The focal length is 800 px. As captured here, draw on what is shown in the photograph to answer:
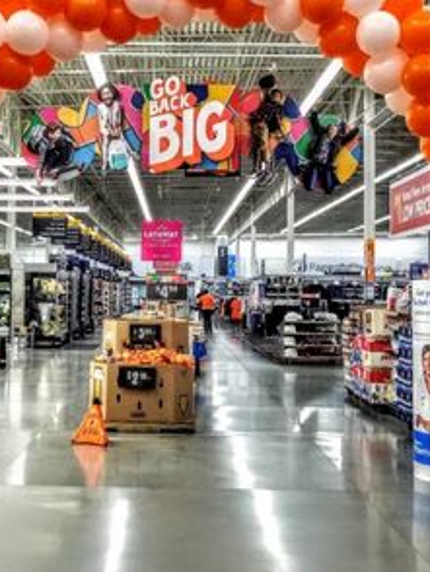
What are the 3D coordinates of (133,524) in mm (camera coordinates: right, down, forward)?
(-552, 1582, 5507)

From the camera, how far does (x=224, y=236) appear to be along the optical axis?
50.2 metres

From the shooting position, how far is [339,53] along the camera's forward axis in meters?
4.20

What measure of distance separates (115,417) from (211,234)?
44.7 meters

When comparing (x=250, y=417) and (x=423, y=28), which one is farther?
(x=250, y=417)

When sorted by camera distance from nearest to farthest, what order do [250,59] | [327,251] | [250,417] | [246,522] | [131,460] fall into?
[246,522], [131,460], [250,417], [250,59], [327,251]

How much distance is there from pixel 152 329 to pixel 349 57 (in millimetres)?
6243

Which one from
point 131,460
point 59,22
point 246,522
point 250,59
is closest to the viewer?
point 59,22

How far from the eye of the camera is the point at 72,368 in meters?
16.4

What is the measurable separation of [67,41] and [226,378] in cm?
1128

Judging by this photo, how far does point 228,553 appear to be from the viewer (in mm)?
4947

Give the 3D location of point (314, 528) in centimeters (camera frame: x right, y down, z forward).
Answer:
(65, 159, 551)

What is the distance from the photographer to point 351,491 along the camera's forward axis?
259 inches

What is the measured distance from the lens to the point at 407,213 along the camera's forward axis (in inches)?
368

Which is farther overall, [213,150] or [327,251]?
[327,251]

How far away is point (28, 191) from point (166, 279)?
768 centimetres

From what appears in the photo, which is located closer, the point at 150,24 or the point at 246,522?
the point at 150,24

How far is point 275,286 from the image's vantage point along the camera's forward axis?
22643 mm

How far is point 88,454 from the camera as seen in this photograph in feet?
25.7

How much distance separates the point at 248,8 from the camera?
4142 mm

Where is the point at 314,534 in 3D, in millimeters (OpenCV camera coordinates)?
(636, 1590, 5379)

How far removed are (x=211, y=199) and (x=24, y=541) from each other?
33.3 metres

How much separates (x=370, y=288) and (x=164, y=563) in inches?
426
